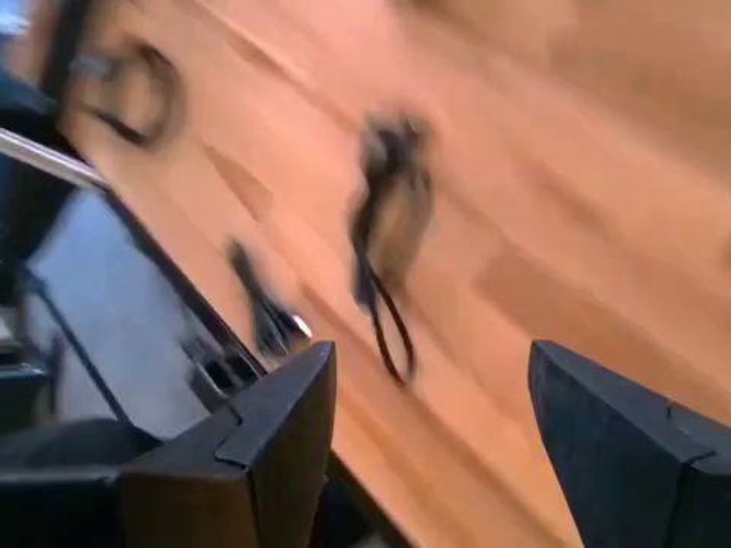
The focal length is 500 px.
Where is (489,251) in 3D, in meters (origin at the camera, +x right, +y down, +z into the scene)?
(0.084, -0.015, 0.327)

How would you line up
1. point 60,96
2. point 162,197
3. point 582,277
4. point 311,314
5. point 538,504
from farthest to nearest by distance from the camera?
1. point 60,96
2. point 162,197
3. point 311,314
4. point 538,504
5. point 582,277

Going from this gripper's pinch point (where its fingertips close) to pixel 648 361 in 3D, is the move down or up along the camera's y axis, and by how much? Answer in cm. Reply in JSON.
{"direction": "down", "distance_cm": 3.2}

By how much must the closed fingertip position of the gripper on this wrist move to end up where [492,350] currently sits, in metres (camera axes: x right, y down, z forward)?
(0.070, 0.033, 0.221)

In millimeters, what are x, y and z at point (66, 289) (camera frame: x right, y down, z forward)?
(-1458, 79, 2476)

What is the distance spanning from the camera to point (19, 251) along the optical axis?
0.718m

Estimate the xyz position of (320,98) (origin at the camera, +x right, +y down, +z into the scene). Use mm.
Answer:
(-36, -143, 404)

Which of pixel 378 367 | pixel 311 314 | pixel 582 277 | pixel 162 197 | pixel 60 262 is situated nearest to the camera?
pixel 582 277

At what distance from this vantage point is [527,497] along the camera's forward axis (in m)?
0.321

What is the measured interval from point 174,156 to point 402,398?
0.342 m

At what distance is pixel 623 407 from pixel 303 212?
367 millimetres

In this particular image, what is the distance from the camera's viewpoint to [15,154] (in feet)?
1.910

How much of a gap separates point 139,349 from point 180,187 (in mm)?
1841

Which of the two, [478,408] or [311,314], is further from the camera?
[311,314]

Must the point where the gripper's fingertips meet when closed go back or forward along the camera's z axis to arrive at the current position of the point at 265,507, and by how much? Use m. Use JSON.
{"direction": "back", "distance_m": 0.046}

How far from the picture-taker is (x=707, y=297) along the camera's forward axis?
0.844 ft

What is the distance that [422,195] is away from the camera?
0.354 metres

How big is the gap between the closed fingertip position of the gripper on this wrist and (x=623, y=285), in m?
0.219

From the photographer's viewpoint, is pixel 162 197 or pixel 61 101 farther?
pixel 61 101

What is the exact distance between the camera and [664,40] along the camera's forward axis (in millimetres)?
262

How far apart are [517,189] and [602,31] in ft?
0.337

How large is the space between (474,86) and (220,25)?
27.4 centimetres

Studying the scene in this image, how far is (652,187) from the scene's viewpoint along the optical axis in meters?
0.270

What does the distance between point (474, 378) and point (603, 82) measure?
204 millimetres

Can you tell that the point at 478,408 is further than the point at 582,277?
Yes

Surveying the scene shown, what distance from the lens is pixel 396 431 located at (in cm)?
37.8

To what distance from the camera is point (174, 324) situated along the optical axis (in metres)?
1.973
